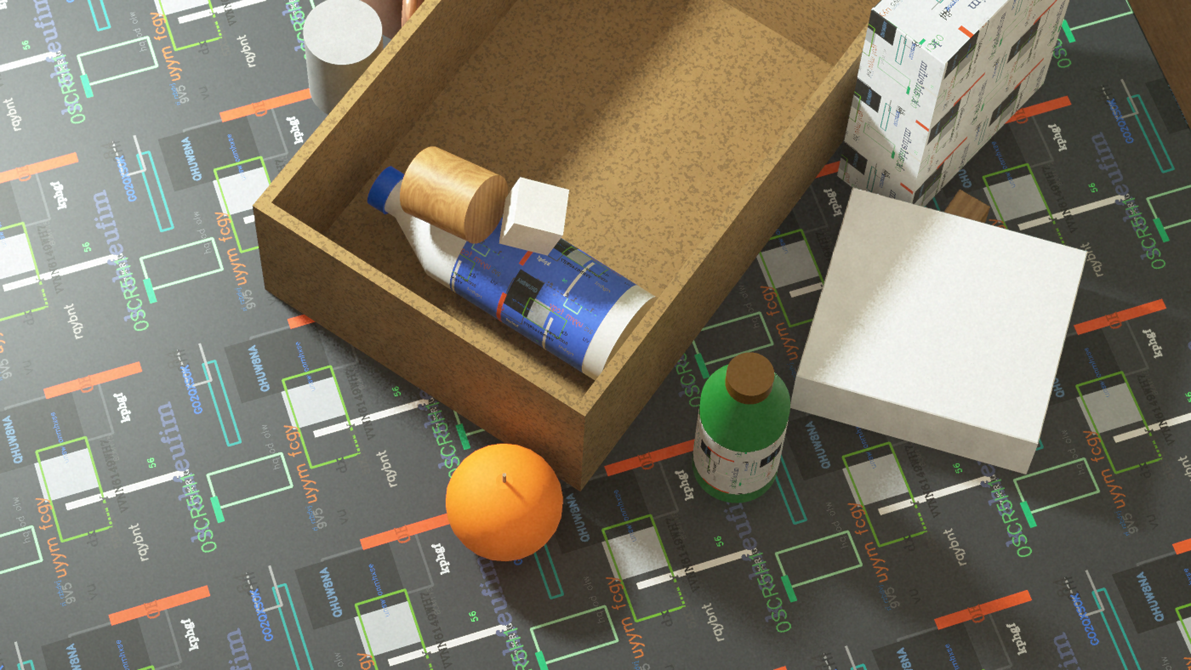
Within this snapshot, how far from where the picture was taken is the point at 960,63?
76.85 inches

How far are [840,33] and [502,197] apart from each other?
28.7cm

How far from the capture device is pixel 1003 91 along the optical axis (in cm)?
209.3

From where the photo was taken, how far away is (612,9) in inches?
86.12

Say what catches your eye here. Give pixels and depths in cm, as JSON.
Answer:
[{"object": "cylinder", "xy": [453, 195], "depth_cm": 198.4}]

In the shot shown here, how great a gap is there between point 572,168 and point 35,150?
14.65 inches

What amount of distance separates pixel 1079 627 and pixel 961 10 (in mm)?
407

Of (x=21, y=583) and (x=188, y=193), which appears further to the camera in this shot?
(x=188, y=193)

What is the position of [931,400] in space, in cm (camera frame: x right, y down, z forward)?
(22.0, 4.3, 200.6)

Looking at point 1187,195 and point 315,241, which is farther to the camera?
point 1187,195

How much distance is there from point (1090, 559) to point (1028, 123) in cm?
33.0

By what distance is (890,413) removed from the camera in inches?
79.53

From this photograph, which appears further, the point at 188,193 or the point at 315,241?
the point at 188,193

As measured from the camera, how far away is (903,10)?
194.1 cm

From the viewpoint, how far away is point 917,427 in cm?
202.6

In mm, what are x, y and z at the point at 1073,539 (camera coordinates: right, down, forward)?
(315, 135, 2022)

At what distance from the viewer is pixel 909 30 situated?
1.935 metres

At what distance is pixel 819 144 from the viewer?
2.086 metres
